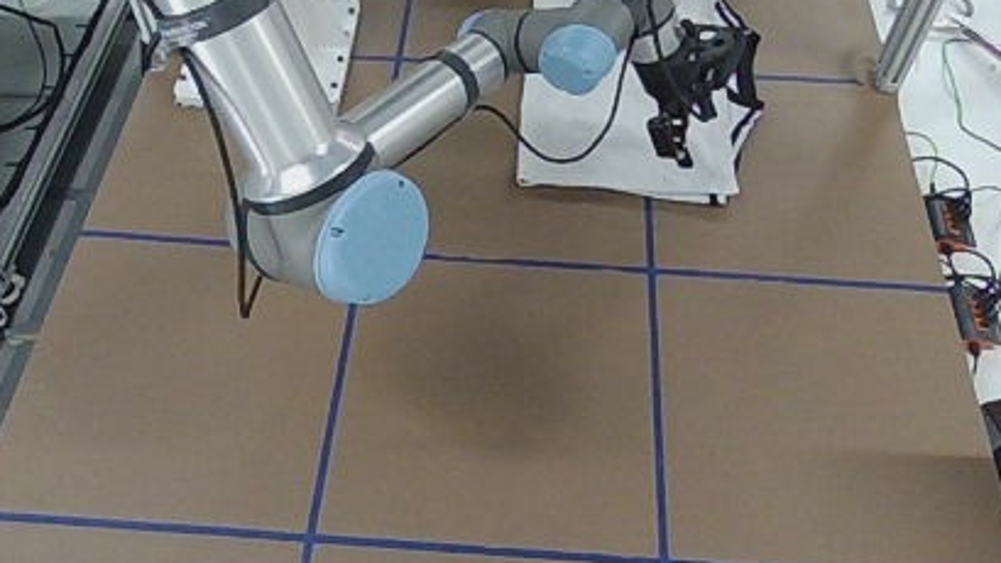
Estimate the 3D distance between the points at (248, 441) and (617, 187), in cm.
62.4
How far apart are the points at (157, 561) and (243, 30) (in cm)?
62.7
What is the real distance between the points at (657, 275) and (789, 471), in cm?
31.2
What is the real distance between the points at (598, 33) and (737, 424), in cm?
49.9
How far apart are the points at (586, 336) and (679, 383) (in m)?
0.132
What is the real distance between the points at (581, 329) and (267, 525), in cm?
45.8
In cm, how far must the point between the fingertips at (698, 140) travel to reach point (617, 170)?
13.7
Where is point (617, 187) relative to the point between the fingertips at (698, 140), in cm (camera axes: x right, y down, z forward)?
-9.8, 5.5, 8.1
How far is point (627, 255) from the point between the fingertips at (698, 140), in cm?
18.3
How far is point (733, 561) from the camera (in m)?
1.011
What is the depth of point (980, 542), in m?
1.021
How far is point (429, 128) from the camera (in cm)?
99.7
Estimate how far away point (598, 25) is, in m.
0.984
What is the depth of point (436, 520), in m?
1.034
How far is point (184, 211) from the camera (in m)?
1.296
